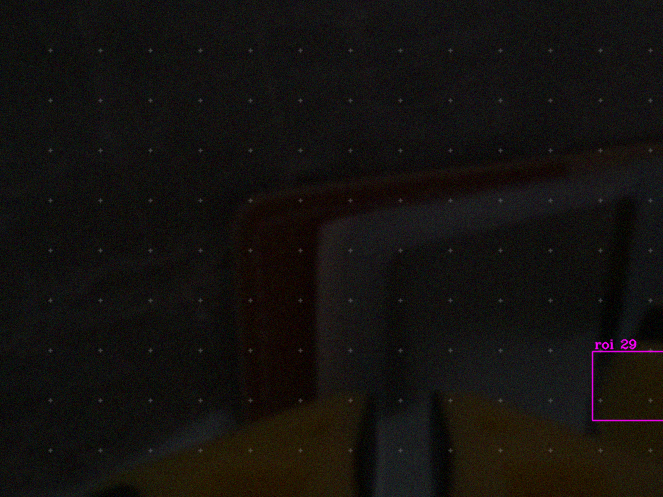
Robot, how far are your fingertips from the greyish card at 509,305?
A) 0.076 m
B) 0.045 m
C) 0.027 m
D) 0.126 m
C
